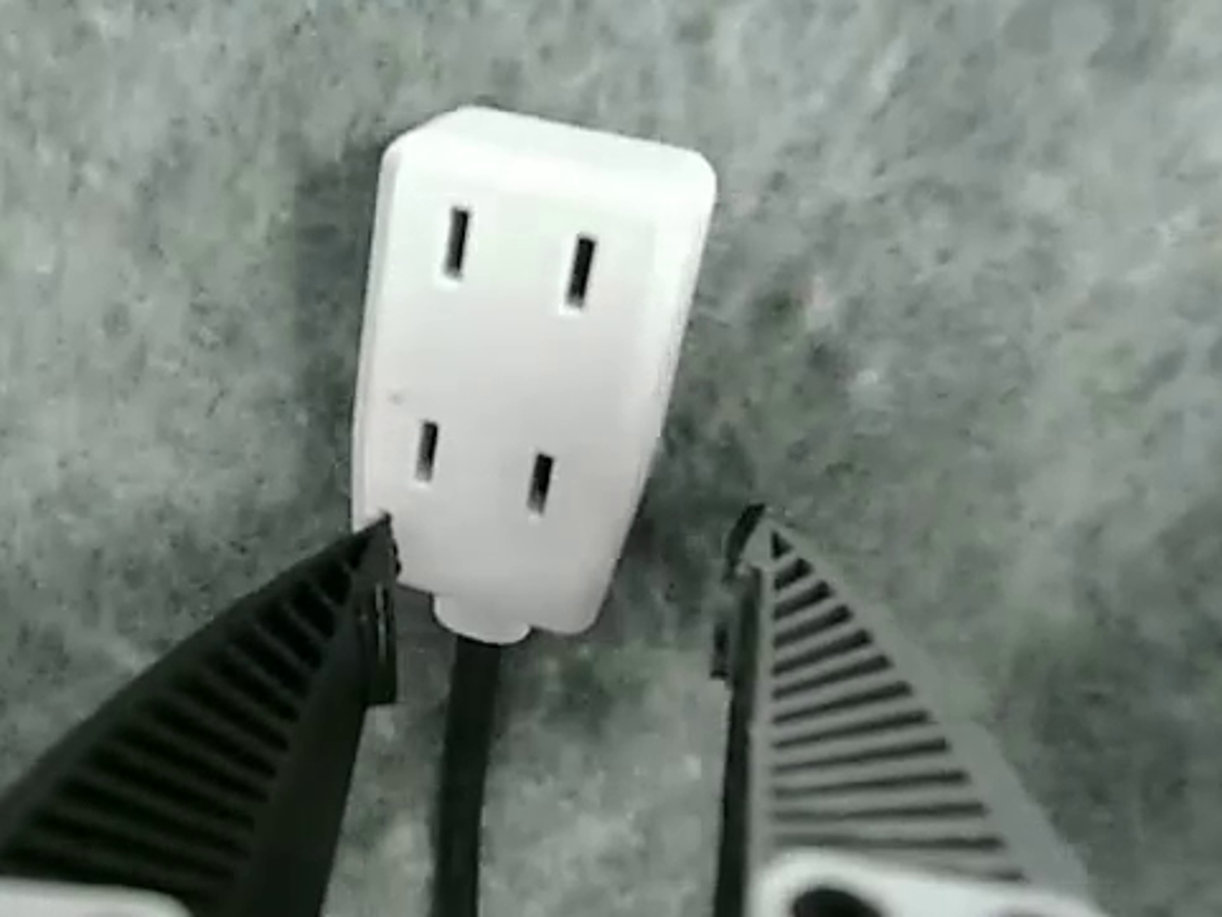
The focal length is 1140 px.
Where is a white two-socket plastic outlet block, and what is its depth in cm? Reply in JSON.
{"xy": [522, 384], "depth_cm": 11.3}
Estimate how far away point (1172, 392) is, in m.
0.120
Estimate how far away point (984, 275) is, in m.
0.119
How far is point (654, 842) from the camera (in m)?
0.141
